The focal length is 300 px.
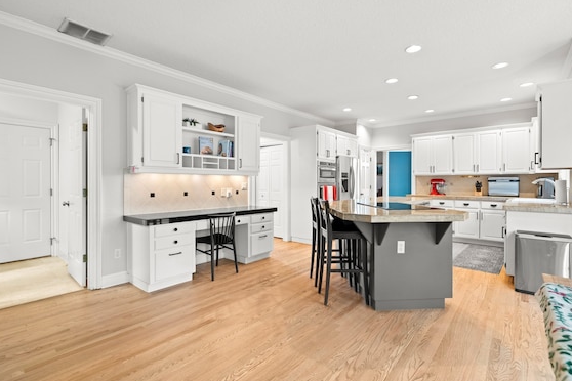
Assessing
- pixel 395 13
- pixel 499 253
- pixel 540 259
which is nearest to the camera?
pixel 395 13

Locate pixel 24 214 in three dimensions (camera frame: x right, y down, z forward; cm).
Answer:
(-399, 36, 457)

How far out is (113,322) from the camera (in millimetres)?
2643

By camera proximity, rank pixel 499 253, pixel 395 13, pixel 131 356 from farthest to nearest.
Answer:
pixel 499 253 → pixel 395 13 → pixel 131 356

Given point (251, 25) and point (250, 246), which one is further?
point (250, 246)

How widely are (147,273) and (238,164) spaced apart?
198 centimetres

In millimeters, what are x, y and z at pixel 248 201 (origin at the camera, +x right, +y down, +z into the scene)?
(-652, 184, 5244)

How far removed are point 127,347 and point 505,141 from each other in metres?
6.83

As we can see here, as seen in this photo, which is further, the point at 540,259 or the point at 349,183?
the point at 349,183

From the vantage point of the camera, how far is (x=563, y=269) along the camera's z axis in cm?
319

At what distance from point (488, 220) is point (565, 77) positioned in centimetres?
265

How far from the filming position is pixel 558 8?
2.67 metres

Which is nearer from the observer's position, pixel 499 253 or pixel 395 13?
pixel 395 13

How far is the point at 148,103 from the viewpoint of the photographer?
351 centimetres

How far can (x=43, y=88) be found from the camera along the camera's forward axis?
9.74ft

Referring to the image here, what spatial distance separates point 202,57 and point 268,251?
2.89 m

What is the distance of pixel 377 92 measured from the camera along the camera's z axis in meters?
5.11

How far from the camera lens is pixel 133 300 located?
3117 millimetres

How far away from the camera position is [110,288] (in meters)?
3.45

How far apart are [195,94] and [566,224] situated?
4.82 meters

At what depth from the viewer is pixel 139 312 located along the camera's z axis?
2832mm

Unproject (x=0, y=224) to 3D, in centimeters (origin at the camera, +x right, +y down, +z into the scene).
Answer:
(-416, 50, 437)

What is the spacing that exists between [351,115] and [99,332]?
5926mm
